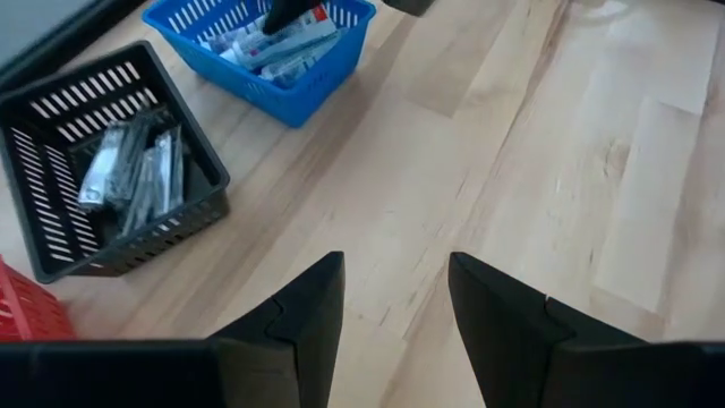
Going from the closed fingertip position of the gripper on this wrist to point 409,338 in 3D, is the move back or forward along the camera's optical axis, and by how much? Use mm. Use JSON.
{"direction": "forward", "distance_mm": 123}

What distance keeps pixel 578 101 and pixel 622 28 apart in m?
0.115

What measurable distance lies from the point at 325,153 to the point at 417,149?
7.4 centimetres

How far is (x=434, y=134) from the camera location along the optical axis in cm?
30.1

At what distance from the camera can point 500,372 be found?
7.5 centimetres

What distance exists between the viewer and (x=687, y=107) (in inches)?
12.34

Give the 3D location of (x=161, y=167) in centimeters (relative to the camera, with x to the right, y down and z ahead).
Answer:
(-15.2, -3.0, 27.1)

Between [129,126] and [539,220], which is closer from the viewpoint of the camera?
[539,220]

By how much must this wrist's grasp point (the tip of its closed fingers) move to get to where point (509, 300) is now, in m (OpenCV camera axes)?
(0.018, -0.001, -0.038)

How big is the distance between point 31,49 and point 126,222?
0.212m

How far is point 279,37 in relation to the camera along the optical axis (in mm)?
287

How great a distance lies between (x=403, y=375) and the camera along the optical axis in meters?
0.223

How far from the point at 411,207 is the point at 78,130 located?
0.889 ft

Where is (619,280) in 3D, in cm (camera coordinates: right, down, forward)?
(17.3, 5.0, 24.8)

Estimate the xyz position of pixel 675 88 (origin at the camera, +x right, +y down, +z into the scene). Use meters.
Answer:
(0.276, -0.106, 0.323)

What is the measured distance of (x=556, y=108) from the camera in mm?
313

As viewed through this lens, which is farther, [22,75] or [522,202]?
[22,75]

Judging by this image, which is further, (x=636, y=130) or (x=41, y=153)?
(x=636, y=130)

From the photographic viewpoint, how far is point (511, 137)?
300 millimetres

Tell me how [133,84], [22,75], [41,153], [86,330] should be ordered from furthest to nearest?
[22,75], [133,84], [41,153], [86,330]

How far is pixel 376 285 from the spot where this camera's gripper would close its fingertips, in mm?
142

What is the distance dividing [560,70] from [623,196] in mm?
131

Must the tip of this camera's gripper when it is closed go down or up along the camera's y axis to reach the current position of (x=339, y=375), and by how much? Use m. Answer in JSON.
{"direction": "down", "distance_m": 0.083}

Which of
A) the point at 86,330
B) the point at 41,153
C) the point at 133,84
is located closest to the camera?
the point at 86,330

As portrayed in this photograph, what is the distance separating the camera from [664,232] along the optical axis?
26.2cm

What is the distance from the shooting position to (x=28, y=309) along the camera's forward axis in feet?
0.644
